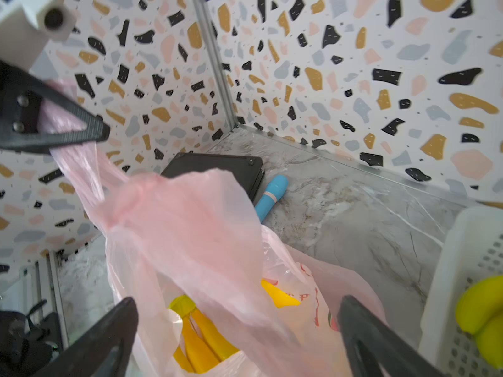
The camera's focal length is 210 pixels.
**Question:** left or right to line up w/ the white basket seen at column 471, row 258?
**Answer:** right

**Question:** Relative to the hand, does the blue cylinder fall on the left or right?
**Answer:** right

**Question:** How far is the banana seen at column 487, row 297 displaced sideways from the gripper fingers? In mm, please. Digits only. Positive means right.
**Answer:** +321

**Question:** Looking down the gripper's axis, how far ahead of the tips is the banana seen at column 487, row 297? In mm, please. Digits only.
**Answer:** 125

**Question:** Would a 400 mm advance of the TCP along its approach vector fall short of the white basket? Write 1 for yes and 0 for no.
**Answer:** 0

